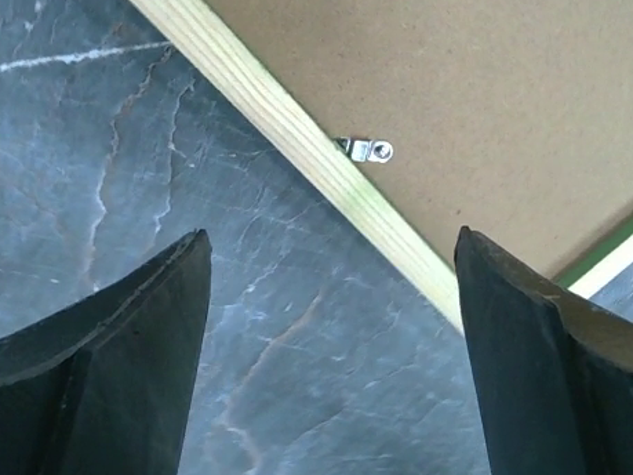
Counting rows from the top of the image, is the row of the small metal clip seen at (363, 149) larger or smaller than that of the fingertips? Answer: Smaller.
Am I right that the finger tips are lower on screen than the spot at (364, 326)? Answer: No.
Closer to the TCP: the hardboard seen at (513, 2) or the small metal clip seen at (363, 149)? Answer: The small metal clip.
